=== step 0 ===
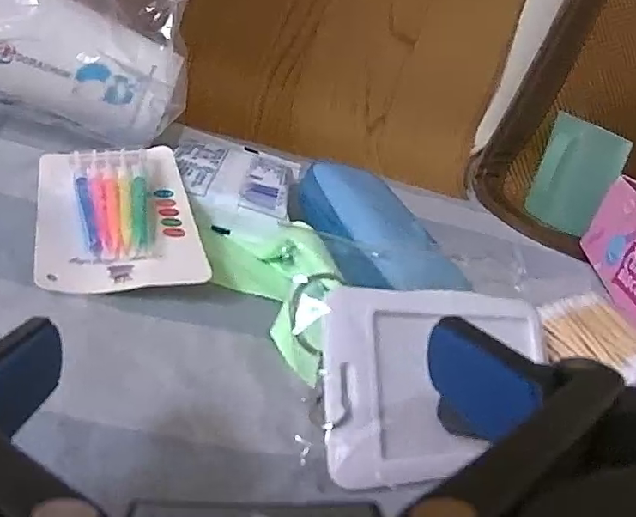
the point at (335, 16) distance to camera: 508 mm
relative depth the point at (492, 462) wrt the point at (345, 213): -244 mm
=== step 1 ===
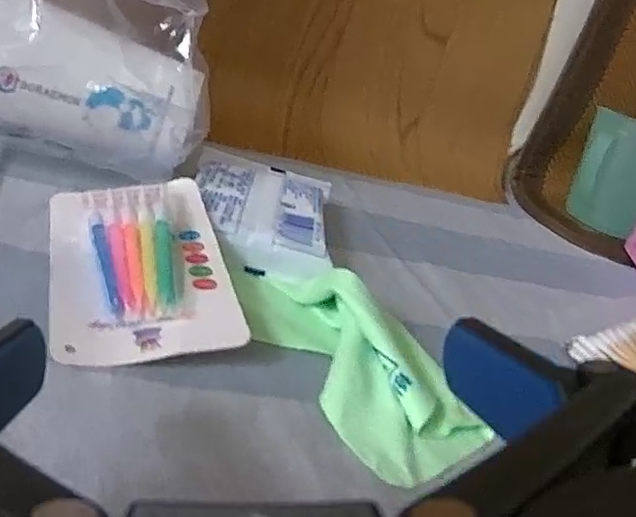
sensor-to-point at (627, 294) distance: 433 mm
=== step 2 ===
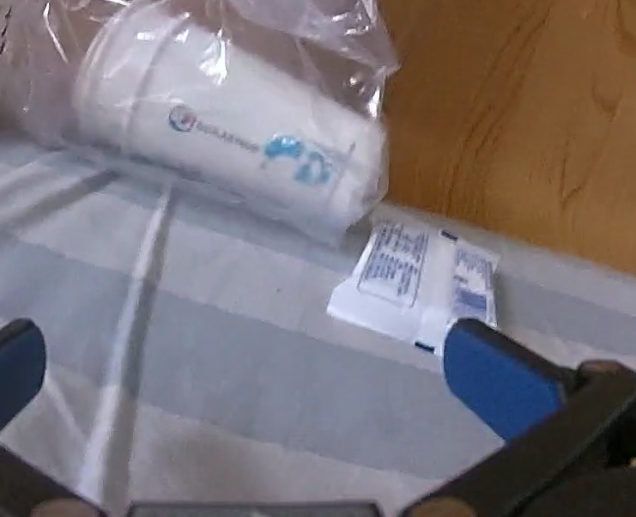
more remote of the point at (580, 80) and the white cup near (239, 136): The point at (580, 80)
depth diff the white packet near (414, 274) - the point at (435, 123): -167 mm
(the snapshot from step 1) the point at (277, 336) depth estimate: 255 mm
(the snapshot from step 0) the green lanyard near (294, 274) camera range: 283 mm
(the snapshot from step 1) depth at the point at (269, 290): 281 mm
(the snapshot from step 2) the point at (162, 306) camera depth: 245 mm
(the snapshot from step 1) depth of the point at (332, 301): 275 mm
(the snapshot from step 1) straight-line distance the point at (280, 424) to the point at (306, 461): 17 mm
